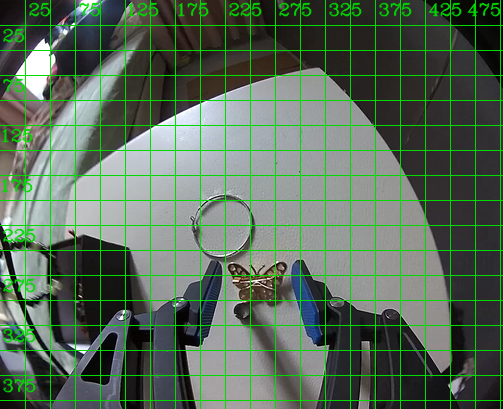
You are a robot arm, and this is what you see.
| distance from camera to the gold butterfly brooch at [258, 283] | 12.7 centimetres. |
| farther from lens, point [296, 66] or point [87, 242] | Point [296, 66]. |
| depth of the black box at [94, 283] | 10.8 centimetres. |
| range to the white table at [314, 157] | 14.9 centimetres. |
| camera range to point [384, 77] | 37.3 centimetres. |
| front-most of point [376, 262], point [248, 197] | Point [376, 262]. |
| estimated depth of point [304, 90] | 17.5 centimetres. |
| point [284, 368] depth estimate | 10.6 centimetres. |
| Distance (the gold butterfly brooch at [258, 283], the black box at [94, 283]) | 13.1 centimetres. |
